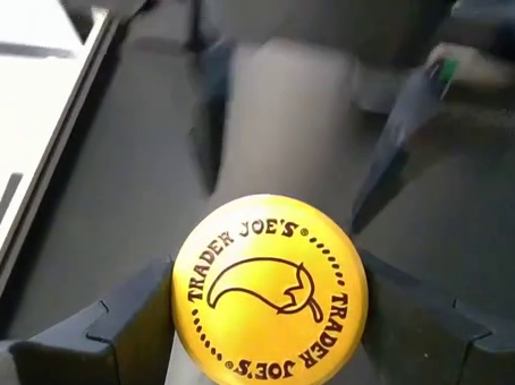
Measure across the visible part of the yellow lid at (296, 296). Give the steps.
Physical size ≈ 4.6 cm
Edge pixels: (172, 296), (366, 296)
Size in pixels = 366 - 172 = 194 px
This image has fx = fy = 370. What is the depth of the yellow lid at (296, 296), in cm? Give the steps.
Depth = focal length × physical size / size in pixels = 370 × 4.6 / 194 = 8.8 cm
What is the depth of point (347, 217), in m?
0.338
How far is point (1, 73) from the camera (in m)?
1.492
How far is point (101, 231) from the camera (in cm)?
35.4
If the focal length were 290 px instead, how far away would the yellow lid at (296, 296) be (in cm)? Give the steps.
Depth = focal length × physical size / size in pixels = 290 × 4.6 / 194 = 6.9 cm
